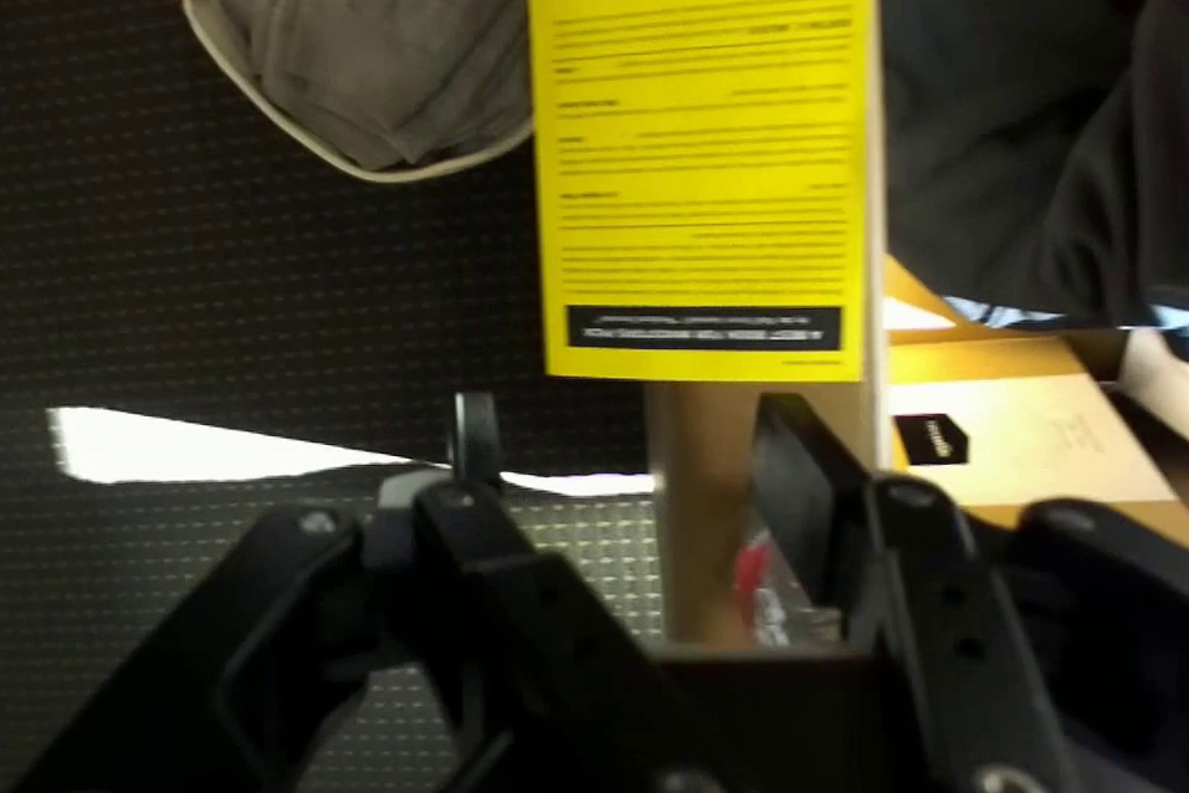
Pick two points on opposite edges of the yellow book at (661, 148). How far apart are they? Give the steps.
Physical span ≈ 13.7 cm
Opposite edges: (537, 148), (867, 148)
Span in pixels = 867 - 537 = 330 px
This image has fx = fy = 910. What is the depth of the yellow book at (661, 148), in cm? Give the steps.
Depth = focal length * physical span / span in pixels = 910 * 13.7 / 330 = 37.8 cm
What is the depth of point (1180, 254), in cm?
50.3
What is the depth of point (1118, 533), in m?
0.114
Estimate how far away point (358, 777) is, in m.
1.278
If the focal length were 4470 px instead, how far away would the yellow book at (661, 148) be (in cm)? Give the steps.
Depth = focal length * physical span / span in pixels = 4470 * 13.7 / 330 = 185.6 cm
